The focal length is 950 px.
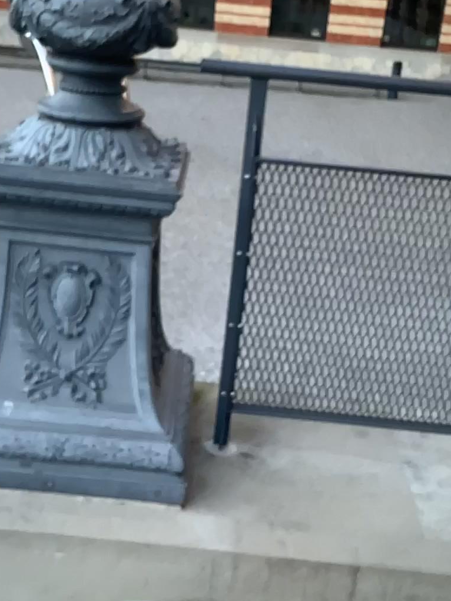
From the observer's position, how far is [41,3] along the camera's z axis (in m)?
2.00

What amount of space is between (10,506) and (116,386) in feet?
1.19

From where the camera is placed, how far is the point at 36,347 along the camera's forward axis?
223cm

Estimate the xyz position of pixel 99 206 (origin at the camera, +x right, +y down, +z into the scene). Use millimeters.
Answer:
(-281, -210, 2099)

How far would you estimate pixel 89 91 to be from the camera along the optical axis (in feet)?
6.95

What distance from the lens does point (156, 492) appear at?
2.25 meters

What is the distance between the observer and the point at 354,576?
2.17 m

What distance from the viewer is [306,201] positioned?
228 cm

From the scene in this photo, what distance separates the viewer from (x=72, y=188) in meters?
2.08

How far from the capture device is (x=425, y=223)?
2308mm

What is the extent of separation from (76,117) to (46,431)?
0.73 meters

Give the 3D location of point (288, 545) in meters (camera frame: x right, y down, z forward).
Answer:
(0.14, 0.56, 2.17)

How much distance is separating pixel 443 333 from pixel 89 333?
888mm

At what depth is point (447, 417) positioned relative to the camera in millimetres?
2489

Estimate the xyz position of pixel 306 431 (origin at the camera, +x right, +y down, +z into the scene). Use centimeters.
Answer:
(22, 36, 262)
